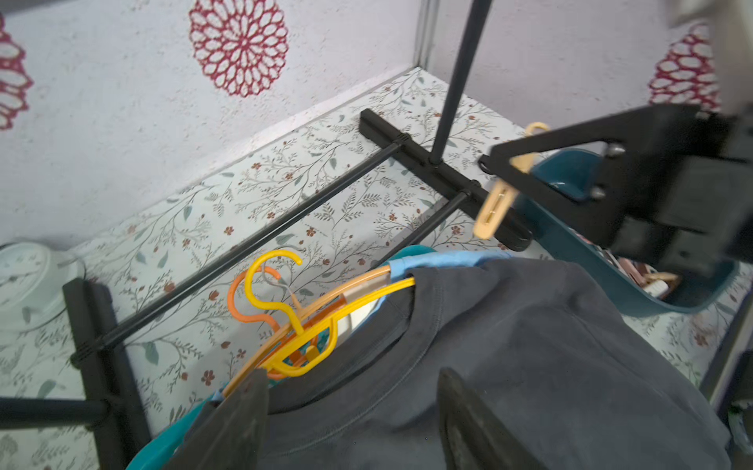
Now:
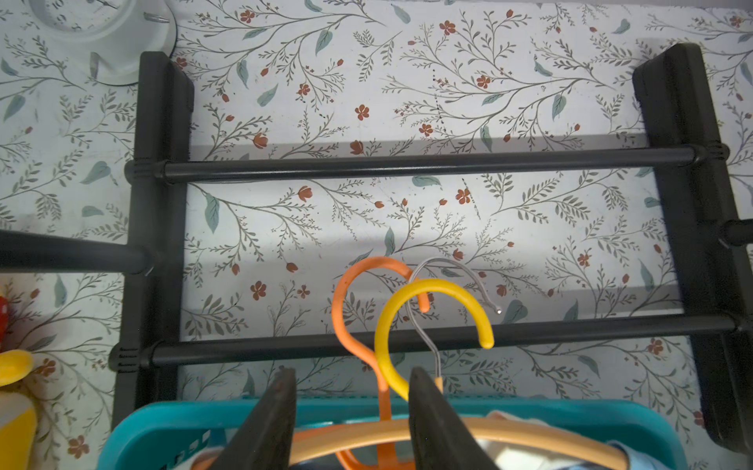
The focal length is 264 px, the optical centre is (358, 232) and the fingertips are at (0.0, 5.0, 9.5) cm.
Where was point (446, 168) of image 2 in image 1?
[288, 222]
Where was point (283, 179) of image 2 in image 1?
[194, 294]
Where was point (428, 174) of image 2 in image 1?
[282, 233]
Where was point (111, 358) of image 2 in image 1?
out of view
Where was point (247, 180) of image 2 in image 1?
[168, 311]
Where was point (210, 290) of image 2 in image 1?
[170, 405]
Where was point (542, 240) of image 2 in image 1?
[366, 223]
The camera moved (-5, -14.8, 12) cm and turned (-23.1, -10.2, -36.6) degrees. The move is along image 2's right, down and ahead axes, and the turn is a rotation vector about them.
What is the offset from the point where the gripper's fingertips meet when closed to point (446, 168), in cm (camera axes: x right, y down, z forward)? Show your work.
In image 1: (288, 222)
Lens distortion: small
Without the rotation = (288, 222) rotated by (23.1, 10.2, 36.6) degrees = (385, 86)
Parallax in y = 86 - 168 = -82 px
Pixels from centre = 86 - 232 = -146 px
Depth = (focal length * move down - pixels from centre * move ahead) / parallax = (264 * (-14.8) - (-146) * 12) / (-82) = (-3907.2 - (-1752)) / (-82) = -2155.2 / (-82) = 26.3 cm
Right of the camera: about 8.9 cm
Down from the camera: about -6.0 cm
Offset = (right, down, depth) - fingertips = (8.9, -6.0, 26.3) - (0.0, 5.0, 9.5) = (8.9, -11.0, 16.8) cm
Would closing now pinch that exact spot? no
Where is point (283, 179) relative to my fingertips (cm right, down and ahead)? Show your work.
In image 1: (194, 294)
Lens distortion: small, but non-square pixels can throw off triangulation
Depth by eye: about 26.2 cm
Right of the camera: about -7.4 cm
Down from the camera: about -5.0 cm
Offset = (right, down, depth) - fingertips = (-7.4, -5.0, 26.2) - (0.0, 5.0, 9.5) = (-7.4, -10.0, 16.7) cm
Would closing now pinch that exact spot? no
